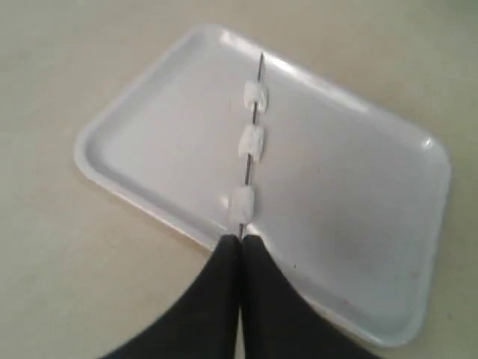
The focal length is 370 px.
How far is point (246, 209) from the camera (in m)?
0.260
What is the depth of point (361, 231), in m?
0.274
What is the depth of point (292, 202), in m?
0.273
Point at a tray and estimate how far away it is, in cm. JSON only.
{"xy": [351, 181], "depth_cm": 29.6}
